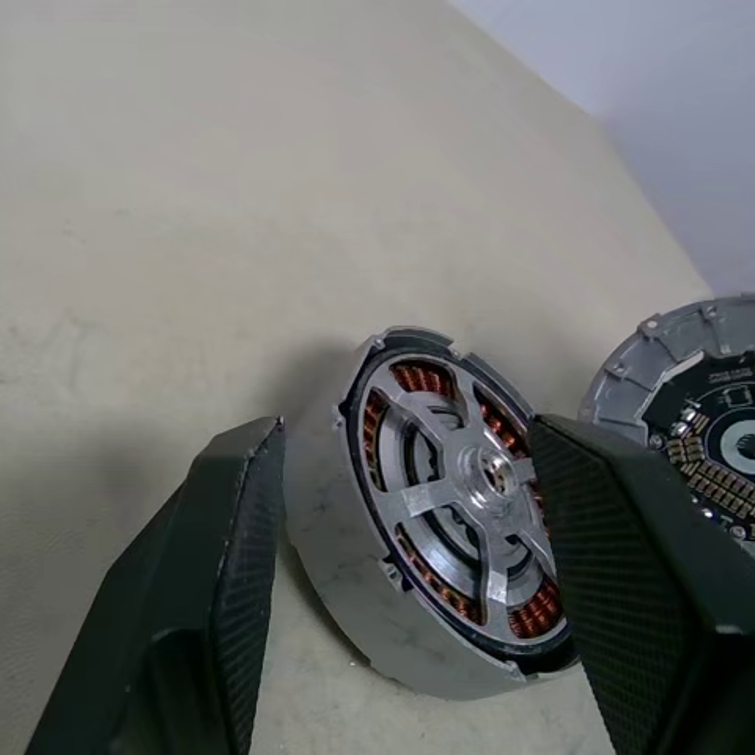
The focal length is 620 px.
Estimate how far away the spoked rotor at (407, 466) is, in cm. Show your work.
Real span ≈ 8.1 cm
Edges: (383, 332), (451, 698)
Span in pixels = sqrt((451 - 383)^2 + (698 - 332)^2) = 372 px
Distance = focal length * real span / span in pixels = 620 * 8.1 / 372 = 13.5 cm
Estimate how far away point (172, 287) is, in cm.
15.5
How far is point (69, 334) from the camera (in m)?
0.13
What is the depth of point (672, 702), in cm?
6.2
